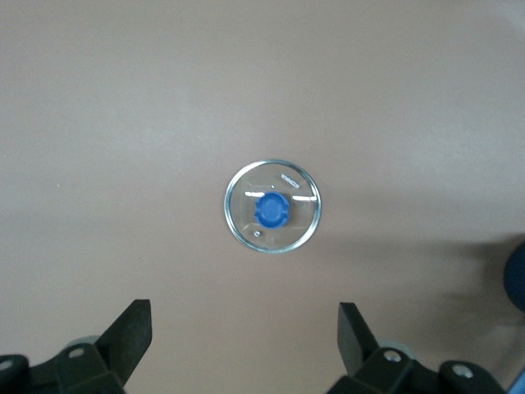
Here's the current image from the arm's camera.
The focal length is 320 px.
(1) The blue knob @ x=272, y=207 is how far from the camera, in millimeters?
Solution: 519 mm
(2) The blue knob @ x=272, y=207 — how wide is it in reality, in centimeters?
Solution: 5.4 cm
